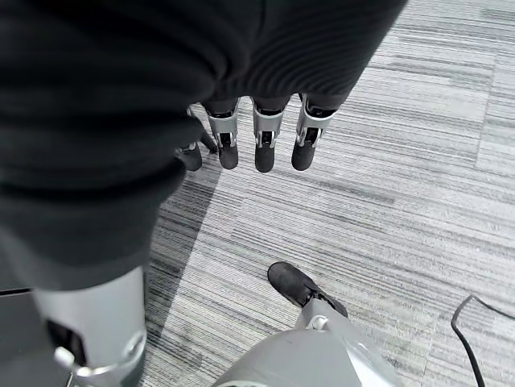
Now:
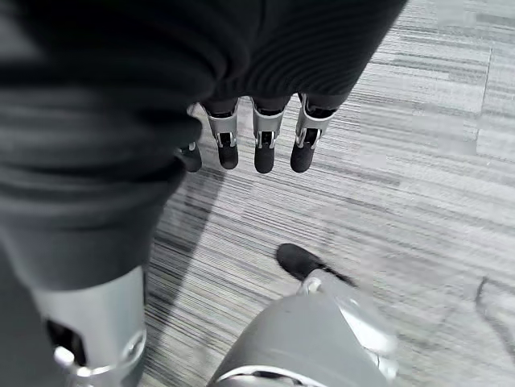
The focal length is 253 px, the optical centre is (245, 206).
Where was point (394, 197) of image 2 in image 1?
[389, 216]
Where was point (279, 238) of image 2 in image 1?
[269, 258]
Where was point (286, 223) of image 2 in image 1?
[277, 242]
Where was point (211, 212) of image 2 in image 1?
[199, 230]
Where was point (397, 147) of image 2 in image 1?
[393, 160]
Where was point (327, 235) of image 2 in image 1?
[319, 256]
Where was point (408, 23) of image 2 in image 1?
[407, 21]
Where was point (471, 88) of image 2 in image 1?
[473, 94]
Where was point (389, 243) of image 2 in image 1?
[382, 264]
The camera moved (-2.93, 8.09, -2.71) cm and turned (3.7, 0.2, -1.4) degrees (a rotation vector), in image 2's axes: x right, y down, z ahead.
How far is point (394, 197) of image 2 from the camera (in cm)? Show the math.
Match in image 1: (389, 216)
Lens distortion: small
Corrected for the turn = (389, 216) rotated by (-3.7, -0.2, 1.4) degrees = (388, 236)
Disparity in y = 236 - 197 = 39 px
Pixels from centre = 236 - 206 = 30 px
Depth = (focal length × move down - pixels from centre × move ahead) / disparity = (253 × 8.09 - 30 × (-2.71)) / 39 = (2046.77 - (-81.3)) / 39 = 2128.07 / 39 = 54.6 cm
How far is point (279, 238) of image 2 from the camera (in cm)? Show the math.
Match in image 1: (269, 258)
Lens distortion: small
Corrected for the turn = (269, 258) rotated by (-3.7, -0.2, 1.4) degrees = (267, 276)
Disparity in y = 276 - 238 = 38 px
Pixels from centre = 276 - 206 = 70 px
Depth = (focal length × move down - pixels from centre × move ahead) / disparity = (253 × 8.09 - 70 × (-2.71)) / 38 = (2046.77 - (-189.7)) / 38 = 2236.47 / 38 = 58.9 cm
